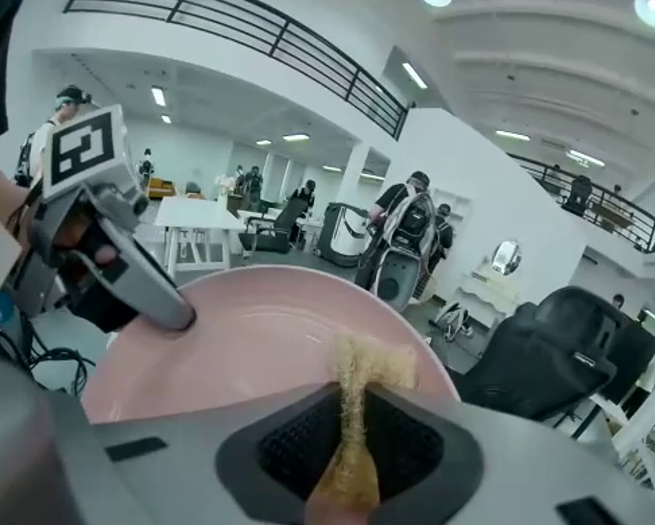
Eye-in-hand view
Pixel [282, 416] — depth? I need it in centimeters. 6 centimeters.
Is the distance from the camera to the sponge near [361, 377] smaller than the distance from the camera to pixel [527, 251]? Yes.
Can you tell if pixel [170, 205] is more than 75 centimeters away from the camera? Yes.
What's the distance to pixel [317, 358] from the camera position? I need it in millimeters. 148 millimeters.
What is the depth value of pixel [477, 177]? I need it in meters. 2.70 meters.
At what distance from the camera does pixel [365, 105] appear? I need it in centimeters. 349 centimeters.
